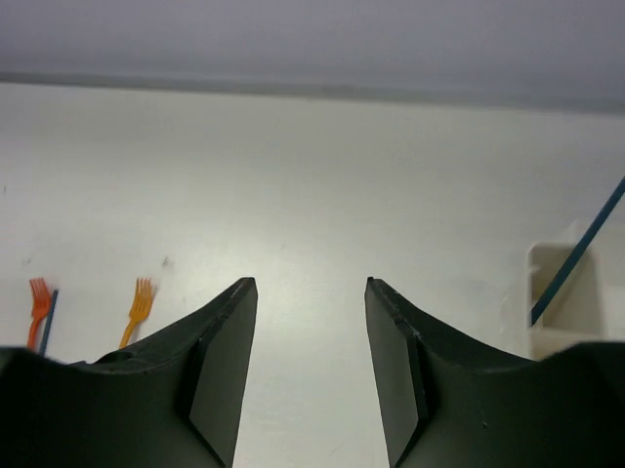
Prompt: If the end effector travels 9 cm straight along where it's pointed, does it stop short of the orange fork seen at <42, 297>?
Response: yep

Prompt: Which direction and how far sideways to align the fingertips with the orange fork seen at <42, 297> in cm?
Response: left by 32.2 cm

